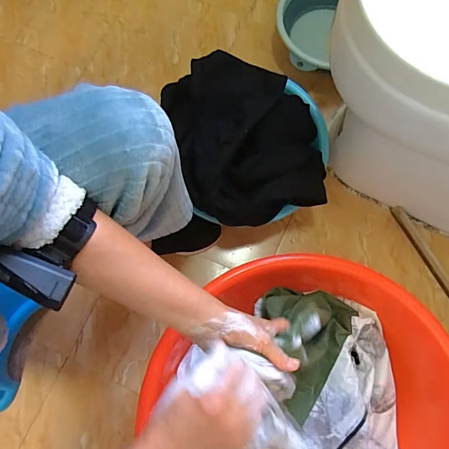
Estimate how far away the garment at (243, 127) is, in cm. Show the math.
Endpoints: (226, 52), (226, 225)
Actual span ≈ 32.9 cm
Apparent span = 225 - 52 = 173 px
Focal length ≈ 380 px
Distance from the camera = focal length * actual span / apparent span = 380 * 32.9 / 173 = 72.3 cm
